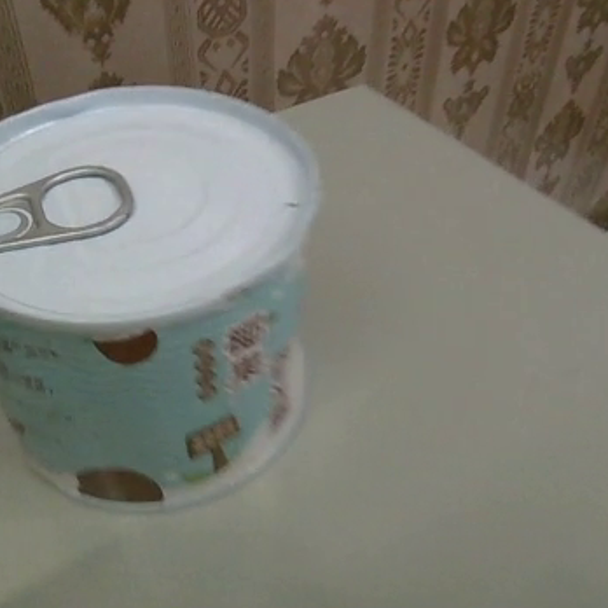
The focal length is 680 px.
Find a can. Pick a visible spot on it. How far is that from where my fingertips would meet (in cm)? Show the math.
Where the fingertips would meet: at (288, 534), depth ≈ 9.4 cm
Can: at (130, 311), depth ≈ 11.1 cm
Ahead = object depth - fingertip depth = 11.1 - 9.4 = 1.7 cm
Right of the fingertips ≈ -2.5 cm
Down from the fingertips ≈ -3.0 cm
Total distance = √(ahead² + right² + down²) = √(1.7² + (-2.5)² + (-3.0)²) = 4.3 cm
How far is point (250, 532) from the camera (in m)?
0.15
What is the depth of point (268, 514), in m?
0.15
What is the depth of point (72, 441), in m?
0.14
